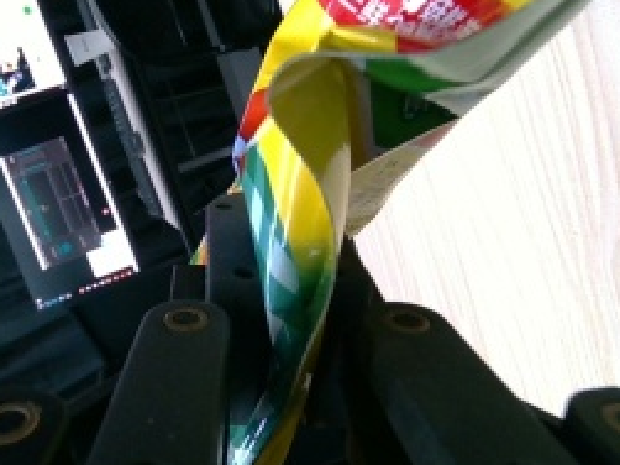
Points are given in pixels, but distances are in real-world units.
[request] How long would a straight line from point (107,115) to point (40,122) be? No need to be exact.
[reply] About 0.2 m
[request] Estimate the real-world distance between point (95,278) and point (277,421). No need to be exact.
[reply] About 1.7 m
[request] Is point (40,122) nearer to the point the photo was taken from than point (300,345)?
[reply] No
[request] Depth of point (107,115) from the viewer? No need to be exact.
[reply] About 1.6 m
[request] How far off is point (250,21) from whoever took this picture? No need to be exact.
[reply] About 1.2 m
